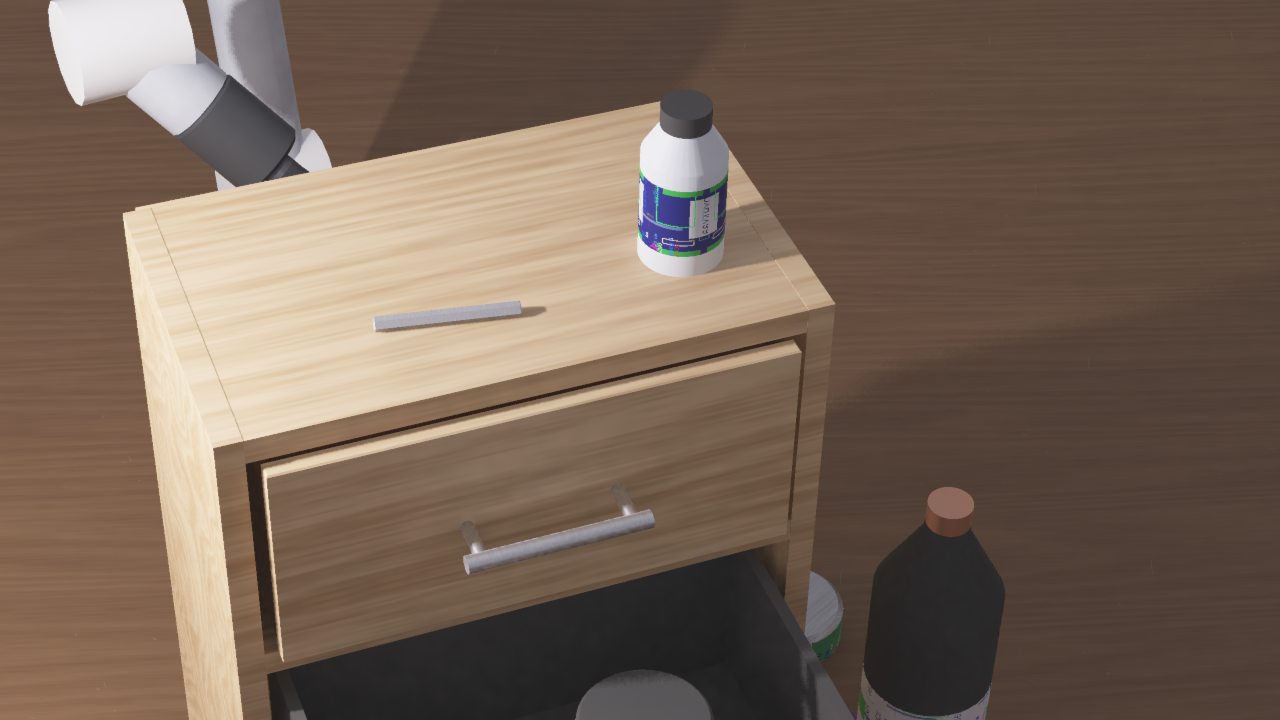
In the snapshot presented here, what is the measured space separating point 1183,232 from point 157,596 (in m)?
1.004

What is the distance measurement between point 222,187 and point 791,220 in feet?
1.769

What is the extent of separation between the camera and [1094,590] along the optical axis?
2.073 meters

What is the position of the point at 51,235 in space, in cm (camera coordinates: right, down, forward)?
(-53.4, -11.3, 238.4)

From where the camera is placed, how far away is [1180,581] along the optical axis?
2.083m

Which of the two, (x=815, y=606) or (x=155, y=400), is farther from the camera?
(x=815, y=606)

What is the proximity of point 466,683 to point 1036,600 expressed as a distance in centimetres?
57.7

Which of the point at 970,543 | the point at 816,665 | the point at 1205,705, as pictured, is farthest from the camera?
the point at 1205,705

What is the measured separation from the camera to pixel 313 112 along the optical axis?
2.539 meters

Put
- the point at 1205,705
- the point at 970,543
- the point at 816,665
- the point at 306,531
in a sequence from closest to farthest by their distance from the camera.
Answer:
the point at 306,531 < the point at 816,665 < the point at 970,543 < the point at 1205,705

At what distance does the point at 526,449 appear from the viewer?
1480 mm

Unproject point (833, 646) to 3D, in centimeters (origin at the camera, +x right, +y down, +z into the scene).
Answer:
(14.8, 21.9, 200.4)

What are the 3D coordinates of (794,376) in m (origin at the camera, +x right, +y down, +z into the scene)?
(0.090, 0.010, 1.523)

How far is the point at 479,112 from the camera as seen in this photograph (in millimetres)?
2546

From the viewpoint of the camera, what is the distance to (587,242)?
1553 millimetres

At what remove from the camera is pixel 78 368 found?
2246 mm

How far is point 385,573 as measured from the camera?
150.1cm

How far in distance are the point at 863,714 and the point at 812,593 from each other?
21.8 cm

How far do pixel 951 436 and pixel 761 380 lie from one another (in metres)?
0.720

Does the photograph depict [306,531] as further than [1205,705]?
No

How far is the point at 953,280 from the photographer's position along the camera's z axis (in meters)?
2.366

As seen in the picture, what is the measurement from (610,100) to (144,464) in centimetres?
65.2

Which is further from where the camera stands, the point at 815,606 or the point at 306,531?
the point at 815,606
